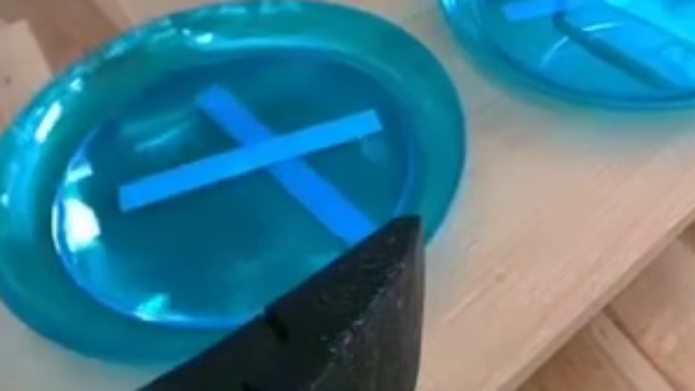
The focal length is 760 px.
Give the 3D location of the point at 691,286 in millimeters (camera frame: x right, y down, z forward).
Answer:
(131, 36, 279)

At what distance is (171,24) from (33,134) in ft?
0.214

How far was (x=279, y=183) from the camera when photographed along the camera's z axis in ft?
0.883

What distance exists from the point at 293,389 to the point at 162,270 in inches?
7.72

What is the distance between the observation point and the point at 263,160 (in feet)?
0.908

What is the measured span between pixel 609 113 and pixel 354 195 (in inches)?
3.93

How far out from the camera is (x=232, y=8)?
31.1 cm

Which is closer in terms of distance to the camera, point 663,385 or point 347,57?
point 663,385

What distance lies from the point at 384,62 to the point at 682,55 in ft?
0.386

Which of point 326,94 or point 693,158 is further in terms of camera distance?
point 326,94

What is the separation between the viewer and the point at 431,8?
1.066ft

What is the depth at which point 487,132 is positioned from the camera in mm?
276

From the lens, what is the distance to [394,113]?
0.918 feet

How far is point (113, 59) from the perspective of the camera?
297mm

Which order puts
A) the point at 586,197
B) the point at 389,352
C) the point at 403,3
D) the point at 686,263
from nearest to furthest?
the point at 389,352 → the point at 586,197 → the point at 686,263 → the point at 403,3

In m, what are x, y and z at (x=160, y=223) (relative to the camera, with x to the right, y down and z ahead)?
(-0.059, 0.008, 0.266)

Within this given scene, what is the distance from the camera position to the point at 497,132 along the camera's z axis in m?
0.275

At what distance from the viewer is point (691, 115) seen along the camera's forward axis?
0.268 metres

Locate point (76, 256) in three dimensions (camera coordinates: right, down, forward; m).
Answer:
(-0.081, 0.018, 0.258)

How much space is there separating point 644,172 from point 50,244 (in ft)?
0.639

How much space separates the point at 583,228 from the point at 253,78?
0.136 meters

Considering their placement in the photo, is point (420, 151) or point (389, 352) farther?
point (420, 151)

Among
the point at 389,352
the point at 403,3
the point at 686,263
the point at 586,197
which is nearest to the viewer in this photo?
the point at 389,352
